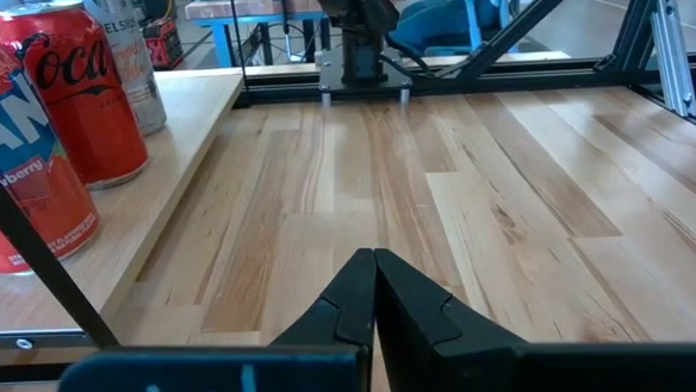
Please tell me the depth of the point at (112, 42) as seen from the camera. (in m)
The depth is 0.333 metres.
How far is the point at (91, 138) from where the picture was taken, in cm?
26.6 centimetres or so.
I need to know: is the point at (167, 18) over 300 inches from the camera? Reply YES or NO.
NO
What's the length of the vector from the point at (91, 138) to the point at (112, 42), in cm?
The distance is about 11.9 centimetres.
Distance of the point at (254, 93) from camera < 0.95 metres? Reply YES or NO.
YES
